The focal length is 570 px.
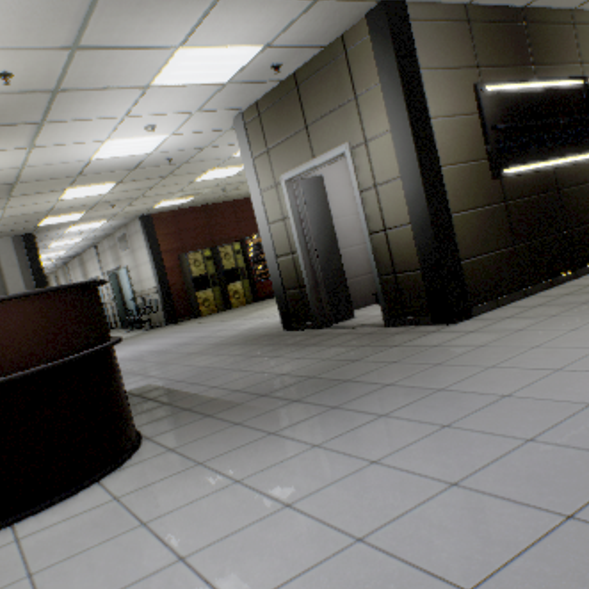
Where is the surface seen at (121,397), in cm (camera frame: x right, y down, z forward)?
(-119, 72, 390)

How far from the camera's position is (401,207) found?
241 inches

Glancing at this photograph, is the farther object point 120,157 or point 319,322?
point 120,157

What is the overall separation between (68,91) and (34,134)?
1.41 m

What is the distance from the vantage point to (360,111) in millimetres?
6313

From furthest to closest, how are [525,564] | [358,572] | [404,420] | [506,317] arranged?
[506,317]
[404,420]
[358,572]
[525,564]

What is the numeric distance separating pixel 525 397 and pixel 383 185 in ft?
11.8

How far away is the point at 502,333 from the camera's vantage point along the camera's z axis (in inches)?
193

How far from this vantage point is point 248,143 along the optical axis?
8.36m

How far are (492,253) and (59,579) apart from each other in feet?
17.5

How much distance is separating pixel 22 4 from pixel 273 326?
6.37 meters

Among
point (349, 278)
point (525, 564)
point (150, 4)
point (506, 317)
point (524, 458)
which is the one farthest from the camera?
point (349, 278)

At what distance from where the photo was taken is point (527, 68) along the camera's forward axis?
6825 millimetres

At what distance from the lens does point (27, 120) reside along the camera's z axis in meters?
6.56

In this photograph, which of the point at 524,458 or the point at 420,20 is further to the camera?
the point at 420,20

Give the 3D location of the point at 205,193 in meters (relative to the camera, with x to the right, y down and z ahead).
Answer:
(-2.38, -2.69, 15.22)

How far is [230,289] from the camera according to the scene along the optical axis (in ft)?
55.5

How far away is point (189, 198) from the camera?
15482 millimetres

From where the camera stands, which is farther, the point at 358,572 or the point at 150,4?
the point at 150,4

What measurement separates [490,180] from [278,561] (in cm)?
534

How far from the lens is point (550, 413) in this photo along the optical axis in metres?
2.82

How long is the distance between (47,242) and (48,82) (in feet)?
42.7

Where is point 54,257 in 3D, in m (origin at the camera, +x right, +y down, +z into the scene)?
(-9.43, -1.44, 22.28)
